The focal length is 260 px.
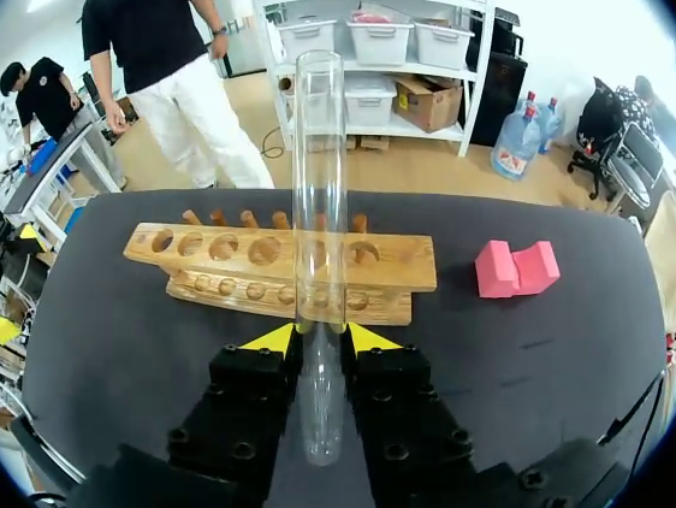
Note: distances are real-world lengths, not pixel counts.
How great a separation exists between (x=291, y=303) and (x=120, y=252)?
274 millimetres

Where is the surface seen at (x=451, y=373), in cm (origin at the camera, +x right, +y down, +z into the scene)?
(9.7, 10.3, 18.4)

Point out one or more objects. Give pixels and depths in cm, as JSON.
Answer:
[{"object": "test tube", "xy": [320, 169], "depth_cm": 9.8}]

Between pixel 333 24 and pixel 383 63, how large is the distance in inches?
12.41

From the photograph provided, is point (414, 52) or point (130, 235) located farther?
point (414, 52)

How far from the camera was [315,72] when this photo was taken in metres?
0.092

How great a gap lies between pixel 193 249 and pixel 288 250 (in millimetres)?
75

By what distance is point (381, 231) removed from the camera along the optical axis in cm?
25.9

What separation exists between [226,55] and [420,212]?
141.40 inches

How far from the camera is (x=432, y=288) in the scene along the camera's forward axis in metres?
0.138

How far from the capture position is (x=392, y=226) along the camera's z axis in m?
0.262

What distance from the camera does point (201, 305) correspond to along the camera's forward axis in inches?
8.92

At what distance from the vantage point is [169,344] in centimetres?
20.4

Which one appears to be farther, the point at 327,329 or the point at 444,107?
the point at 444,107

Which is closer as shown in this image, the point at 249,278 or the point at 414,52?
the point at 249,278

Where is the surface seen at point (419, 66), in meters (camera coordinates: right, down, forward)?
(0.417, -0.914, 0.960)

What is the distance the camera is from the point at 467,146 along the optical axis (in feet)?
4.502

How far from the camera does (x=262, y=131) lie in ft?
5.656
